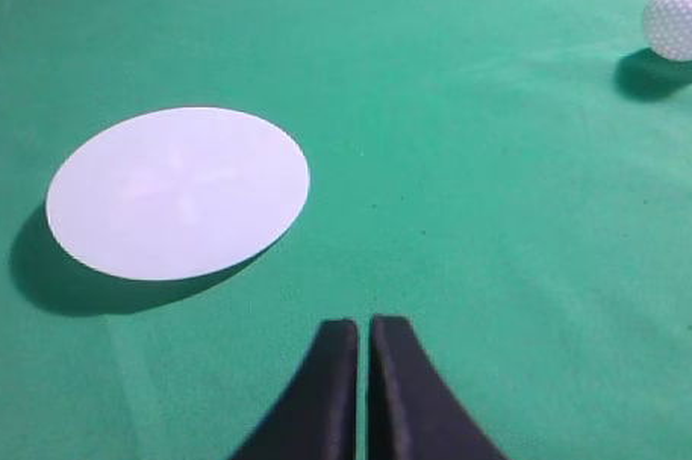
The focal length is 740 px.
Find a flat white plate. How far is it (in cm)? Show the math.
Position in the image: (179, 194)
Endpoints: (47, 193), (308, 193)
Apparent size = 308 − 47 = 261 px
Physical size ≈ 11.9 cm
Depth = focal length × physical size ÷ apparent size = 740 × 11.9 ÷ 261 = 33.7 cm
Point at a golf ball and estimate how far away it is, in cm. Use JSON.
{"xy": [686, 18], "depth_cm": 34.9}
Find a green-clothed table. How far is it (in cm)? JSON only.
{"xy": [474, 189], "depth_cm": 32.5}
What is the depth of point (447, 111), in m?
0.372
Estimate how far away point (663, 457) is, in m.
0.224
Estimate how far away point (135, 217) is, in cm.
33.1
